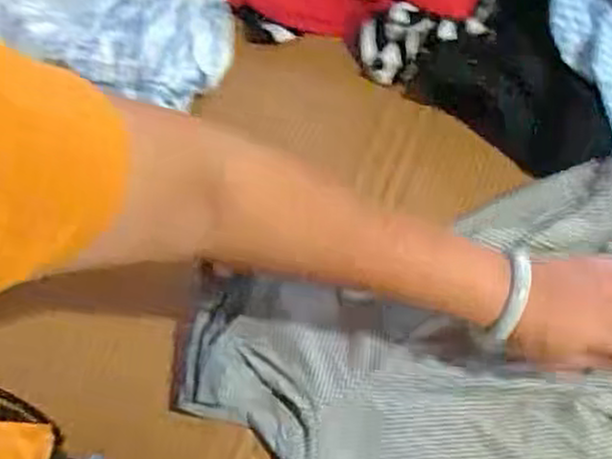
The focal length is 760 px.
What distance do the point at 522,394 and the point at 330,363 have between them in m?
0.15

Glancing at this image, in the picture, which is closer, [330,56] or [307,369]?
[307,369]

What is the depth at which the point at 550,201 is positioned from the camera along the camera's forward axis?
631 millimetres

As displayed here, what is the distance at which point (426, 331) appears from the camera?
601mm

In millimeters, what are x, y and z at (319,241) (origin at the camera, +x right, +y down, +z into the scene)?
(10, 8, 476)

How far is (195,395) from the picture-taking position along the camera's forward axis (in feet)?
2.00

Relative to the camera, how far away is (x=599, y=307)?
507 millimetres

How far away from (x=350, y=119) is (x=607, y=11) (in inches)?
10.71

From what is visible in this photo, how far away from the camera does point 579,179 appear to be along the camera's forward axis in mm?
639

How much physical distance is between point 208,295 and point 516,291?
0.908 ft

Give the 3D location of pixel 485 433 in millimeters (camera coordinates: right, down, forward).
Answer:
(139, 158, 567)

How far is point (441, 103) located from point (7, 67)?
1.652ft

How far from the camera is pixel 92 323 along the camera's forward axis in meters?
0.67

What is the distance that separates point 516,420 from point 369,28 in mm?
430

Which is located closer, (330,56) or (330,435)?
(330,435)

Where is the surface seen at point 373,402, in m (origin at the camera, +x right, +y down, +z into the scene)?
(0.054, 0.137, 0.594)

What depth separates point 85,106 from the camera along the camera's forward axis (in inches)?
14.09

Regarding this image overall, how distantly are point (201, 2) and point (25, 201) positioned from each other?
0.52 m

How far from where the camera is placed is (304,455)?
576 mm

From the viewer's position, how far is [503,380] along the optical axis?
57.7cm
